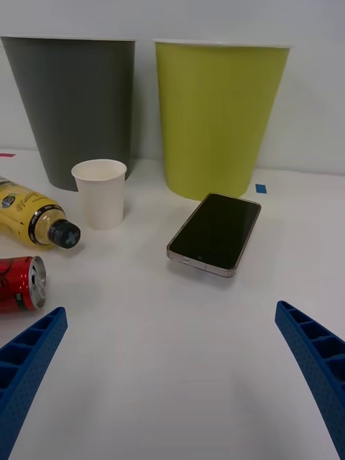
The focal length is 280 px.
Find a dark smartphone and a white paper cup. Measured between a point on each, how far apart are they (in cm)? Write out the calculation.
Dark smartphone: at (216, 234), depth ≈ 33.6 cm
White paper cup: at (100, 192), depth ≈ 36.1 cm
Gap in the image plane ≈ 15.3 cm
Depth gap = 36.1 - 33.6 = 2.5 cm
Total distance = √(gap in the image plane² + depth gap²) = √(15.3² + 2.5²) = 15.5 cm
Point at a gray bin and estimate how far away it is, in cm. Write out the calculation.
Location: (76, 100)
Edges: (63, 189), (68, 38)
Size in pixels = √((68 - 63)² + (189 - 38)²) = 151 px
Actual size ≈ 23.3 cm
Distance from the camera = focal length · actual size / size in pixels = 280 · 23.3 / 151 = 43.2 cm
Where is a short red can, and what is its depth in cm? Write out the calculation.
Location: (20, 283)
Edges: (23, 257), (23, 310)
Size in pixels = 310 - 257 = 53 px
Actual size ≈ 5.1 cm
Distance from the camera = focal length · actual size / size in pixels = 280 · 5.1 / 53 = 26.9 cm
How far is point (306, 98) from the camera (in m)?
0.52
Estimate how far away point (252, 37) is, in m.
0.48
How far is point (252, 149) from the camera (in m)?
0.45
